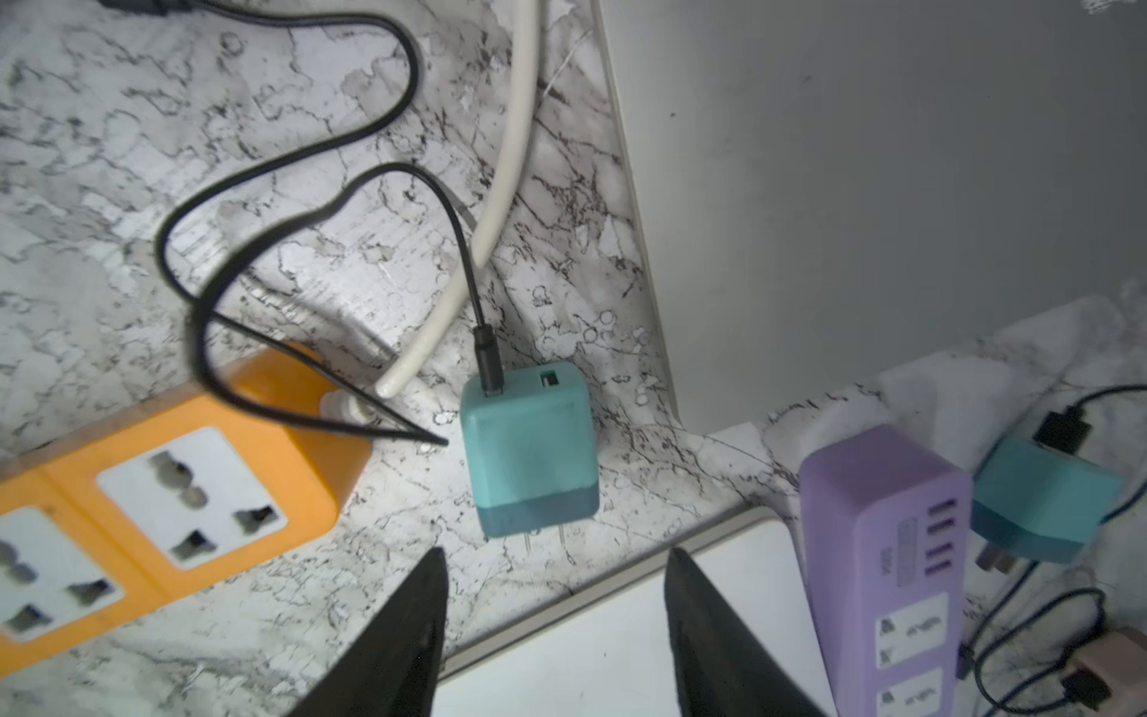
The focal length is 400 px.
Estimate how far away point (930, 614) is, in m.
0.18
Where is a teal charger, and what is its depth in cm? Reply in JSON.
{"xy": [527, 429], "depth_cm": 12.1}
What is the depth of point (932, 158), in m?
0.14
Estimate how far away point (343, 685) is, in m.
0.06
